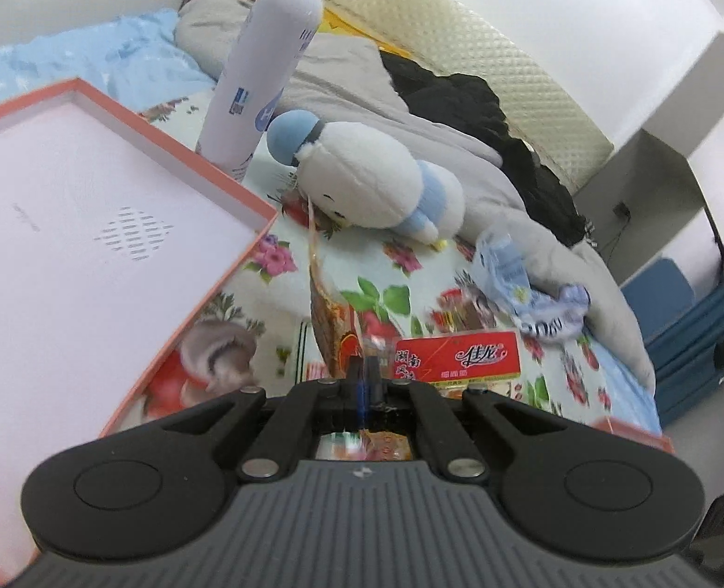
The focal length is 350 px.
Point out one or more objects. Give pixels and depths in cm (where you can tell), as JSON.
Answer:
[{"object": "floral sheet", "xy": [402, 280], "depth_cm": 40.2}, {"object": "pink box lid", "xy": [187, 311]}, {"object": "brown snack packet", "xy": [329, 317]}]

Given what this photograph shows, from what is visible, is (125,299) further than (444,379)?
No

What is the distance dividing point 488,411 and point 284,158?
0.33 metres

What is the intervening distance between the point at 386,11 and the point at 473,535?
6.209 ft

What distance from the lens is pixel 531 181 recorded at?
2.396ft

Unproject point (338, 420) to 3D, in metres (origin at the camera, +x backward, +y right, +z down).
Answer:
(-0.100, -0.007, 0.038)

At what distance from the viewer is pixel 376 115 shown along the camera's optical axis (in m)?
0.50

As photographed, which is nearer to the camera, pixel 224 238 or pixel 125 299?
pixel 125 299

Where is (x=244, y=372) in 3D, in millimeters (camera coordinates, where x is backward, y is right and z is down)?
(-230, -82, 55)

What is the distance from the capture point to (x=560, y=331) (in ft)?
1.61

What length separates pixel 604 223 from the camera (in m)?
1.81

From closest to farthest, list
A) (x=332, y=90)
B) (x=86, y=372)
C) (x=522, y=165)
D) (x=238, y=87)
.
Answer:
(x=86, y=372)
(x=238, y=87)
(x=332, y=90)
(x=522, y=165)

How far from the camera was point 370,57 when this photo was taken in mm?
757

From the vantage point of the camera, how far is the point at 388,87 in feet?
2.32

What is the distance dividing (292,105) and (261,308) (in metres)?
0.32

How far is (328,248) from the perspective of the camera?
0.36 meters

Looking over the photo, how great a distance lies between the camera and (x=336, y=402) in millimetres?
103

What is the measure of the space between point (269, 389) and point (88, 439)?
0.13 meters
